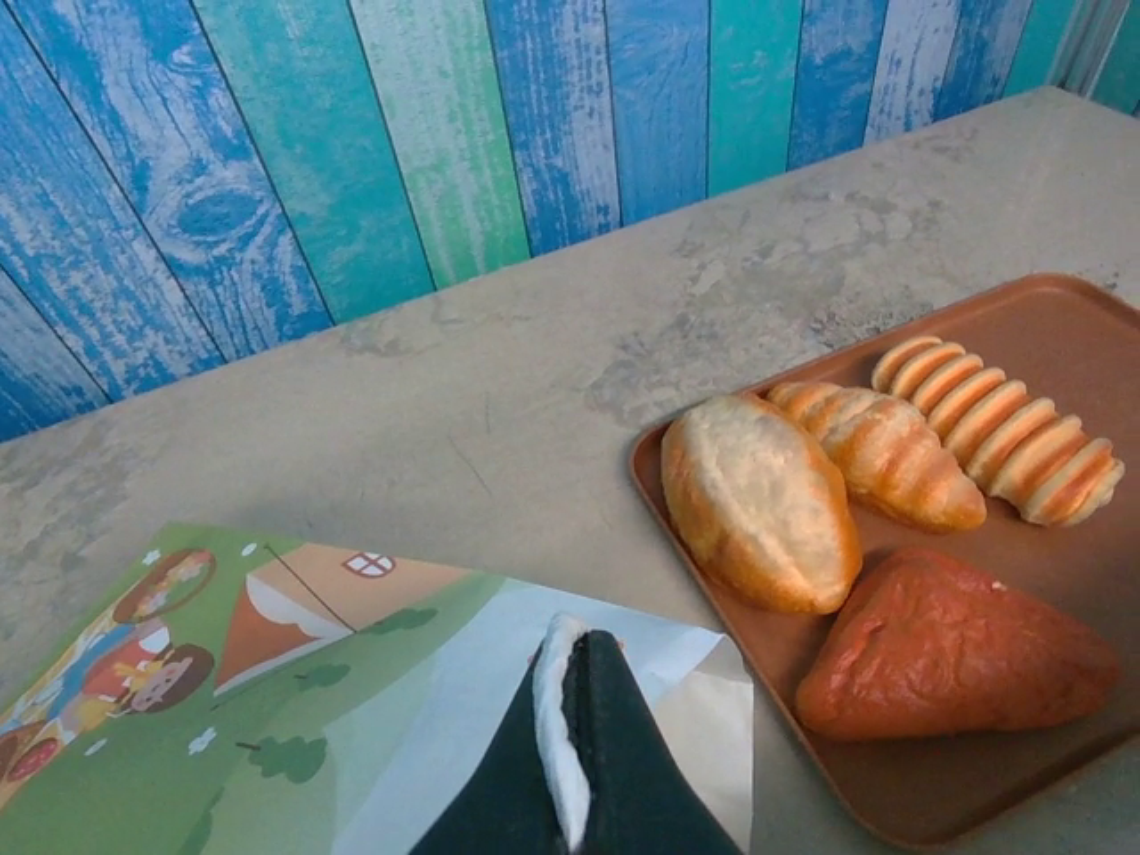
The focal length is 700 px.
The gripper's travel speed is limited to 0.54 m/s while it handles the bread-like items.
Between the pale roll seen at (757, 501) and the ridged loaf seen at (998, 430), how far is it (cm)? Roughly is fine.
It's about 15cm.
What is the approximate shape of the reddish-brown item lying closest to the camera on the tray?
A rounded triangle
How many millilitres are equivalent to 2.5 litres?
There are 2,500 millilitres in 2.5 litres.
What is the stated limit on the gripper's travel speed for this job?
The gripper's travel speed is limited to 0.54 m/s.
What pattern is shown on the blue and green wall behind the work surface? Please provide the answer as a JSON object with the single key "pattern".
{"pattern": "painted wooden planks"}
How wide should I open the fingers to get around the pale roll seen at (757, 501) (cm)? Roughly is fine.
Best guess: 9cm.
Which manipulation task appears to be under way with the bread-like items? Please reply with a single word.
Transferring
